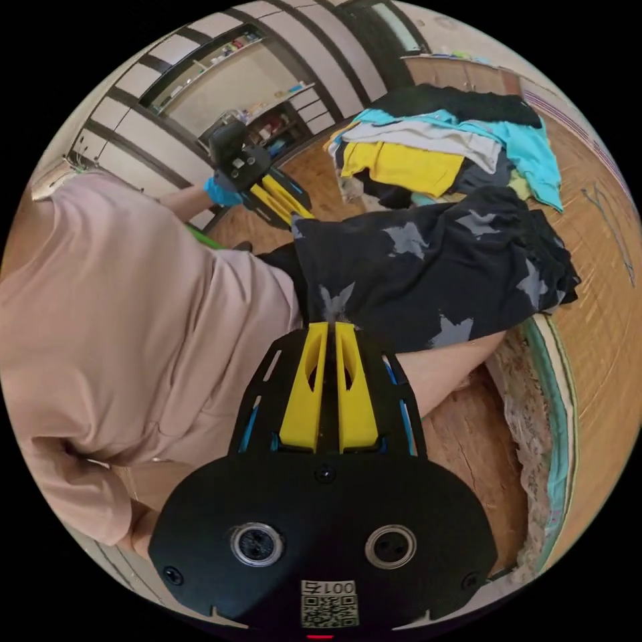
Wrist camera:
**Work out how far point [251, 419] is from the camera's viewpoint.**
6.4 centimeters

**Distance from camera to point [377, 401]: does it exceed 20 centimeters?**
No

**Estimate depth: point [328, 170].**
141.1 centimeters

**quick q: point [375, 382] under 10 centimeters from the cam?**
Yes

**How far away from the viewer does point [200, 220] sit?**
204.6 centimeters

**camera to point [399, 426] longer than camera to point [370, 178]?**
No

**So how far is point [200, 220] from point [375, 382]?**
299.8 centimeters

